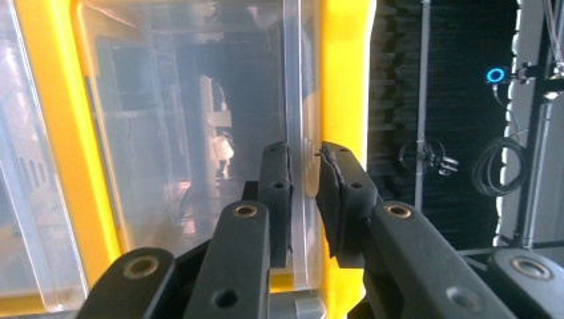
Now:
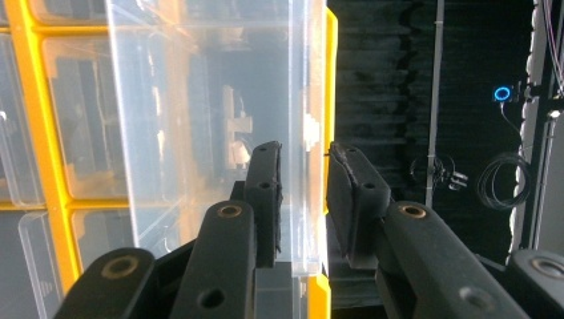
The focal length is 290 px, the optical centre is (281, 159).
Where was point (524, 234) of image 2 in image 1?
[520, 219]
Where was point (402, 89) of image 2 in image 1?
[389, 73]
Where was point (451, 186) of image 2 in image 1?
[441, 172]
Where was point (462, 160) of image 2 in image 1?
[452, 144]
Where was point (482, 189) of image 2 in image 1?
[477, 175]
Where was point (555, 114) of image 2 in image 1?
[552, 96]
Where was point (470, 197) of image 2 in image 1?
[460, 181]
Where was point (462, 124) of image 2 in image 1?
[450, 107]
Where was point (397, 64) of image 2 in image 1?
[383, 47]
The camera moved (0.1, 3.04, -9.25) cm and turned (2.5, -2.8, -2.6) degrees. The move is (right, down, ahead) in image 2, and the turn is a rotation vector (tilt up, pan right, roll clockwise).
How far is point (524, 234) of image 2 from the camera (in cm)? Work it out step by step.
Same point in image 1: (520, 219)
Lens distortion: small
Without the rotation = (520, 219) rotated by (-2.5, 2.8, 2.6) degrees = (544, 247)
Parallax in x = 544 − 524 = 20 px
Pixels from centre = 544 − 281 = 263 px
Depth = (focal length × move right − pixels from centre × move ahead) / parallax = (290 × 0.1 − 263 × (-9.25)) / 20 = (29 − (-2432.75)) / 20 = 2461.75 / 20 = 123.1 cm
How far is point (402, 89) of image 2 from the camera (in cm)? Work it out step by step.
Same point in image 1: (389, 73)
Lens distortion: small
Without the rotation = (389, 73) rotated by (-2.5, 2.8, 2.6) degrees = (408, 90)
Parallax in x = 408 − 402 = 6 px, too small to triangulate
Depth ≈ 200.4 cm
